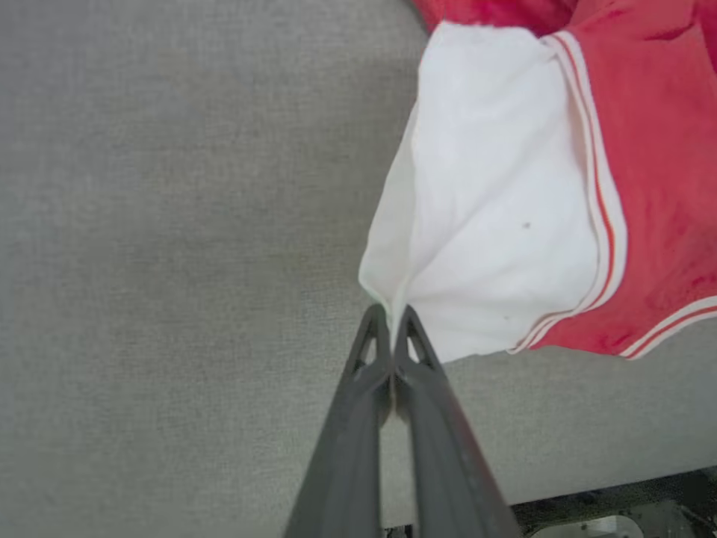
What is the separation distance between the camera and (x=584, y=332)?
7.56 inches

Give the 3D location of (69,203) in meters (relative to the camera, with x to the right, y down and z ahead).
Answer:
(-0.155, -0.035, 0.206)

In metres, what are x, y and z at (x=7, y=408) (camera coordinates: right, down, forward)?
(-0.193, 0.076, 0.211)

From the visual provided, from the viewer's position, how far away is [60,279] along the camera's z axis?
0.206 metres

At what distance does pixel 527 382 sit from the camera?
0.204m

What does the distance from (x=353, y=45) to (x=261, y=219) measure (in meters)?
0.107

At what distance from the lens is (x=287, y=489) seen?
216mm

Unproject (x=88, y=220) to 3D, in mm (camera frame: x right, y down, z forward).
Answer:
(-144, -26, 206)

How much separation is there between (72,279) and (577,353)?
0.282 m

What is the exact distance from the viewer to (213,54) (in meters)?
0.202

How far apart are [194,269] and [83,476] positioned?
0.137 meters

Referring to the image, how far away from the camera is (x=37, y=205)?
0.207 meters

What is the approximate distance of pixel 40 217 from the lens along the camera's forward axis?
0.206 m

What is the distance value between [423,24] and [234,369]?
215mm

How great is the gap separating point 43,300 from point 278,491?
16.6cm

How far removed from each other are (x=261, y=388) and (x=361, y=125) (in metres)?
0.154

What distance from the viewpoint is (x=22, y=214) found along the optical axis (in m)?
0.207

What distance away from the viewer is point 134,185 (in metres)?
0.204
